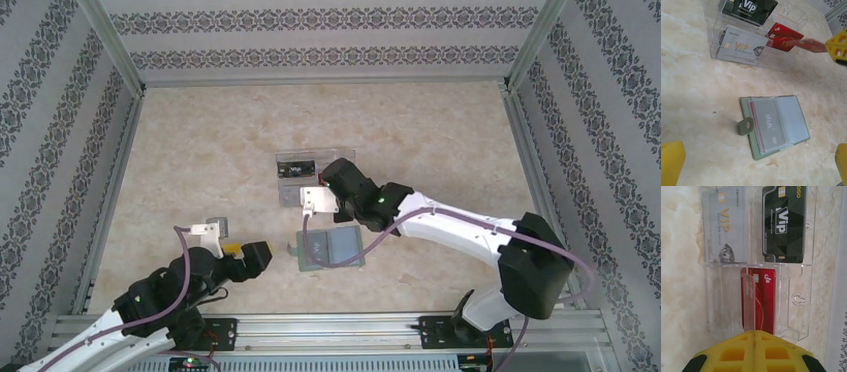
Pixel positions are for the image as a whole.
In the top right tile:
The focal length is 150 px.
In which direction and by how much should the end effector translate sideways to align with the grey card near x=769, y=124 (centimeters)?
right 1.7 centimeters
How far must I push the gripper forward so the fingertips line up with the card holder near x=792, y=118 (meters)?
0.195 meters
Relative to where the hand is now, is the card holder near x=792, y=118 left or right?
right
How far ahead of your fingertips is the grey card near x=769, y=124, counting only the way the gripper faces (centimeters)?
15.5 centimeters
